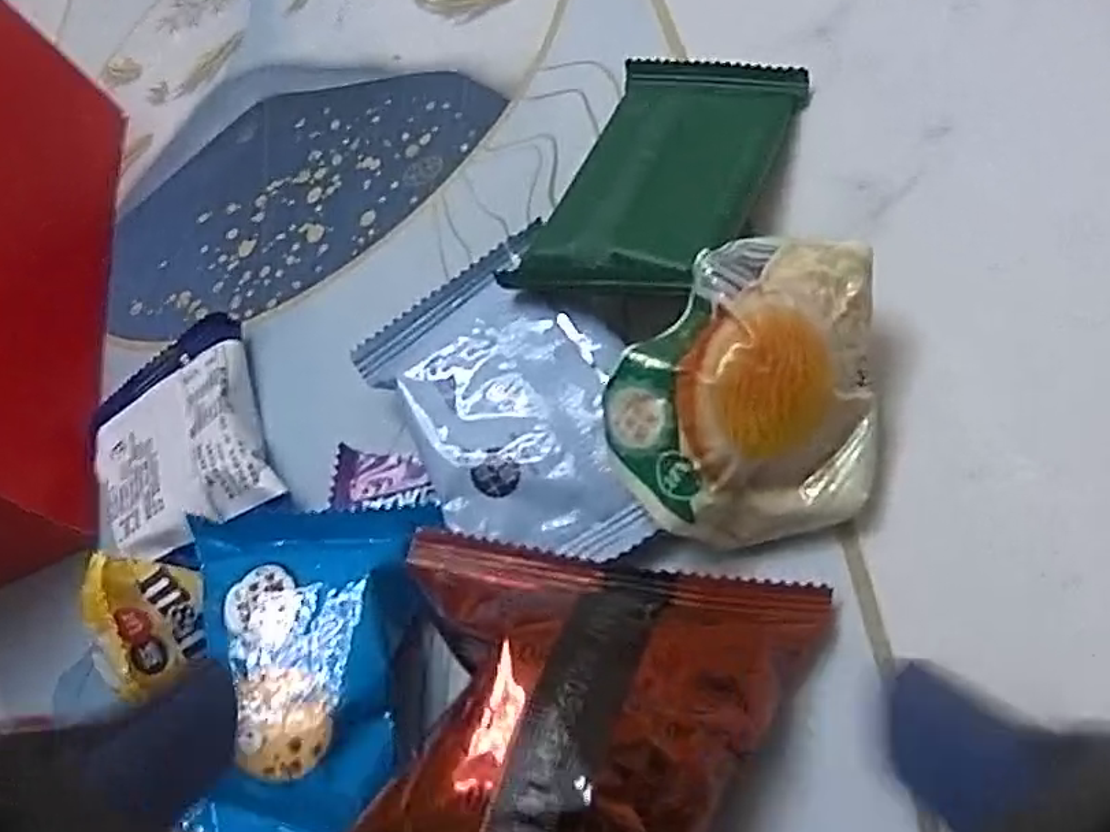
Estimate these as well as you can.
The estimated width of the snack packet at x=743, y=415 is 54 millimeters.
Comparing the orange foil packet at x=555, y=810 with the snack packet at x=743, y=415, the object at greater depth is the snack packet.
